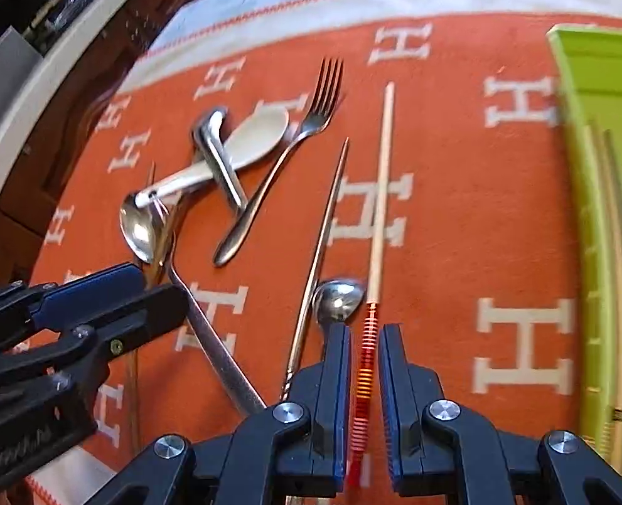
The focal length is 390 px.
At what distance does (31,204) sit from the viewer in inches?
17.11

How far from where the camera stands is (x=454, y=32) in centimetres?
24.3

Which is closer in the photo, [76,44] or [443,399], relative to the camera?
[443,399]

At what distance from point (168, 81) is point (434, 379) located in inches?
16.17

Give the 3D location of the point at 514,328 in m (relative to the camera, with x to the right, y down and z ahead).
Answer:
(0.091, 0.035, 0.155)

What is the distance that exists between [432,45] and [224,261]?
0.695ft

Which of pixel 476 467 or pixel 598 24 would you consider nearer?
pixel 476 467

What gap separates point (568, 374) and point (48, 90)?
634 mm

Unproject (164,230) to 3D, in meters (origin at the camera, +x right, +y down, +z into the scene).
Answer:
(-0.103, -0.015, 0.257)

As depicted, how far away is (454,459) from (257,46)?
0.368 meters

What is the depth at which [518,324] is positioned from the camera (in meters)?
0.154

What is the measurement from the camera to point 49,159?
0.456m

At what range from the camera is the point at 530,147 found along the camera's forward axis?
18.4cm

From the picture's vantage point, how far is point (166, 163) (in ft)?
1.014

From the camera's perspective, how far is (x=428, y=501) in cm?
13.9

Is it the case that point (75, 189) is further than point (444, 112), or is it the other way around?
point (75, 189)

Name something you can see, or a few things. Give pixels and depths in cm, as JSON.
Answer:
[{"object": "striped chopstick", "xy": [379, 214], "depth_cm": 20.4}]

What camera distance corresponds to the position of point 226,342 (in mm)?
213
